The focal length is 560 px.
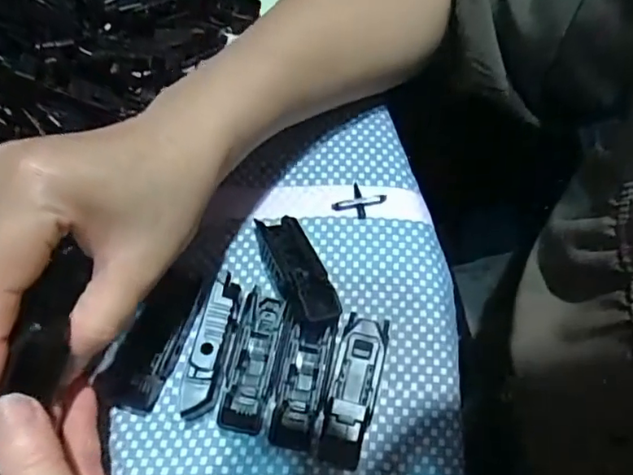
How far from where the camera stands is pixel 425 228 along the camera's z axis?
0.293 m

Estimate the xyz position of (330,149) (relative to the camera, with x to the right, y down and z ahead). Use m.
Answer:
(0.008, -0.049, 0.311)

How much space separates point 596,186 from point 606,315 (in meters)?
0.064

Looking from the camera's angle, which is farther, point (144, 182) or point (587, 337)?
point (587, 337)

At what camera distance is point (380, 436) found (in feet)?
0.821

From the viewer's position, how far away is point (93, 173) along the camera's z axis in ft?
0.634

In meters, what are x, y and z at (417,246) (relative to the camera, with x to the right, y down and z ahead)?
(0.052, 0.005, 0.288)

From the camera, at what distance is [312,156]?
0.308m

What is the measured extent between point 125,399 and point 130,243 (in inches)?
3.70

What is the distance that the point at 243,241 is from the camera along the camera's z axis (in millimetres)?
292

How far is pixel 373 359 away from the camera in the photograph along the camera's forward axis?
25.3cm

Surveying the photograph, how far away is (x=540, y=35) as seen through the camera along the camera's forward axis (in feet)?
0.901

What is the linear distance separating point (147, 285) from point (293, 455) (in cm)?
10.2

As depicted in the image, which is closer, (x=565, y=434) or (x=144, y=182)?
(x=144, y=182)

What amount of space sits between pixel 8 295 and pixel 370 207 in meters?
0.175

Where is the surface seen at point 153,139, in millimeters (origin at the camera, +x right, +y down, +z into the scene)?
(-62, -38, 213)

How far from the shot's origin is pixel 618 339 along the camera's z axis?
271 millimetres

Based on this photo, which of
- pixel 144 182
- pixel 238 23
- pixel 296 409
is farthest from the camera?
pixel 238 23

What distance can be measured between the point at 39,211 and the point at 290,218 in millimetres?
134

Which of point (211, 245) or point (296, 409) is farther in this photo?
point (211, 245)

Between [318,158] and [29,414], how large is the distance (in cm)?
18.6

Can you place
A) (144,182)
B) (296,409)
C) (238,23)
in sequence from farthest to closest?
(238,23)
(296,409)
(144,182)

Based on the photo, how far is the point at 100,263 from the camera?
0.672 ft
